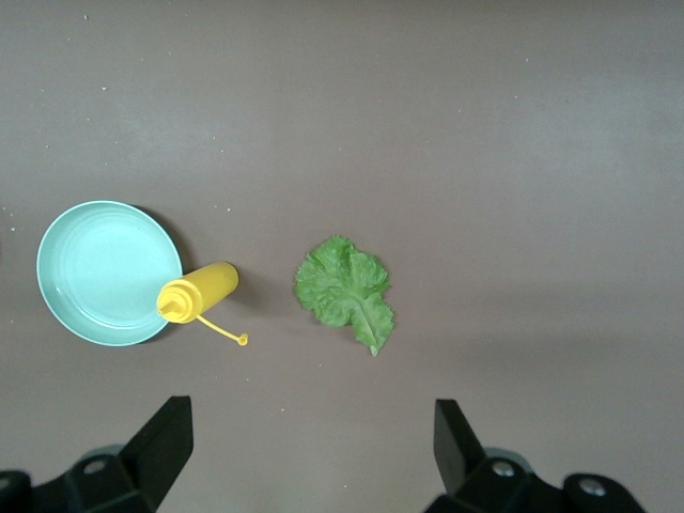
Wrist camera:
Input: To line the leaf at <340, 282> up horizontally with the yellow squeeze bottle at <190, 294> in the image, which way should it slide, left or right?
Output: left
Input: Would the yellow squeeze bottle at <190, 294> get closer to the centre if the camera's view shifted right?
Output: no
